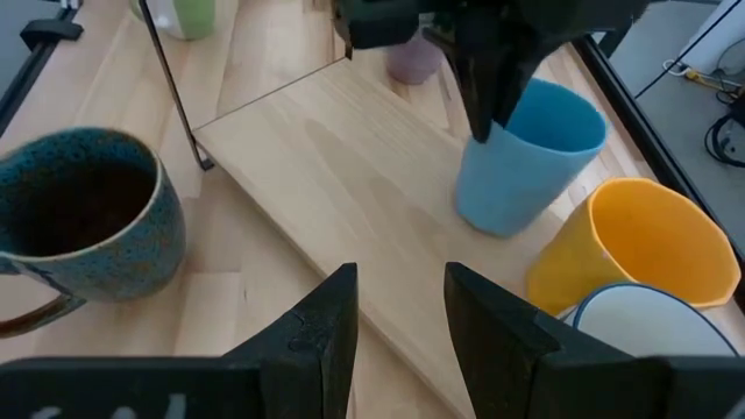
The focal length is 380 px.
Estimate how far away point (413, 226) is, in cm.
32.0
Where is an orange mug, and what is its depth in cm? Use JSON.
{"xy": [636, 251], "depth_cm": 26.8}
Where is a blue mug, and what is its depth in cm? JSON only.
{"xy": [526, 154], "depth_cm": 24.5}
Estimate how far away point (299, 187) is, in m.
0.324
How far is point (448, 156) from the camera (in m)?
0.372
